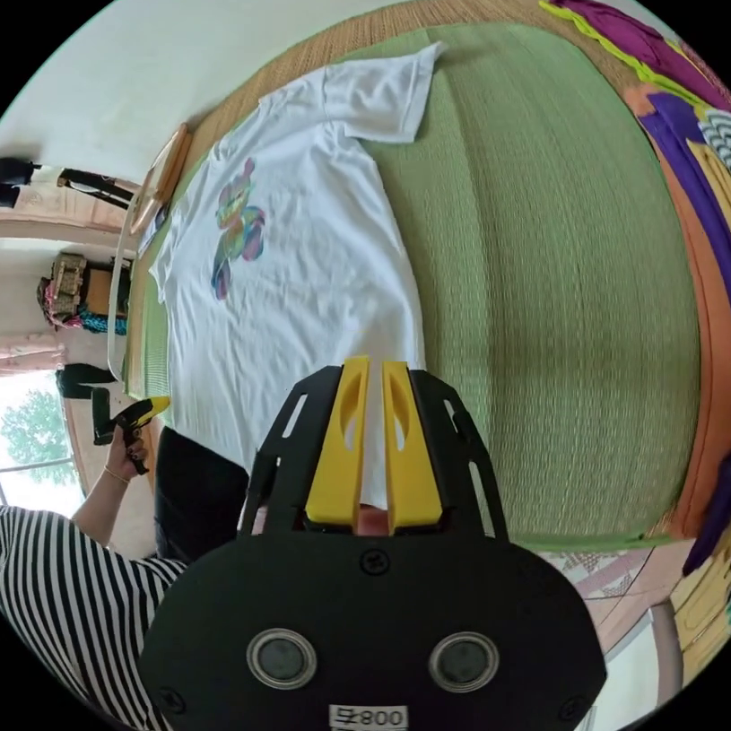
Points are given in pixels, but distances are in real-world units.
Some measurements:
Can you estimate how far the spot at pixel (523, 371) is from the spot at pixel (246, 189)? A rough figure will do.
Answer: ~46 cm
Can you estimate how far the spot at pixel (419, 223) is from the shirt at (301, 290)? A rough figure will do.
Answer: ~14 cm
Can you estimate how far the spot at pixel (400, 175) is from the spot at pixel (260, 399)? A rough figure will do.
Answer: ~30 cm
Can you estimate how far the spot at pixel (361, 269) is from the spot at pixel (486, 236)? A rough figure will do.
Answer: ~11 cm
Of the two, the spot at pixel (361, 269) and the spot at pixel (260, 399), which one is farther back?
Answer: The spot at pixel (260, 399)
